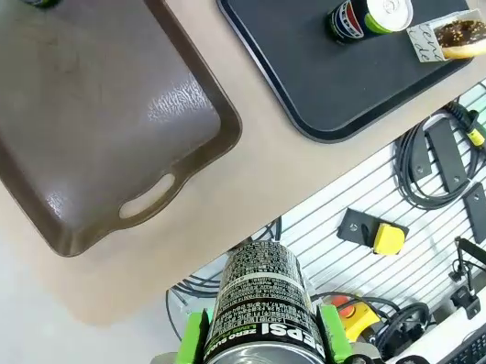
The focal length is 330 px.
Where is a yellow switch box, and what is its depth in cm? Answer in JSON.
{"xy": [388, 240], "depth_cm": 61.5}
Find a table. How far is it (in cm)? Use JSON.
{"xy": [267, 156], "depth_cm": 40.2}
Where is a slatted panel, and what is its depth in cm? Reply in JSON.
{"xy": [331, 215], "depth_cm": 61.2}
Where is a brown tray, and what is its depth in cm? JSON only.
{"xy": [84, 120], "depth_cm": 34.4}
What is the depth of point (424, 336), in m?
0.739
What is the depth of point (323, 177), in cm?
42.4
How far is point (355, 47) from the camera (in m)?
0.364
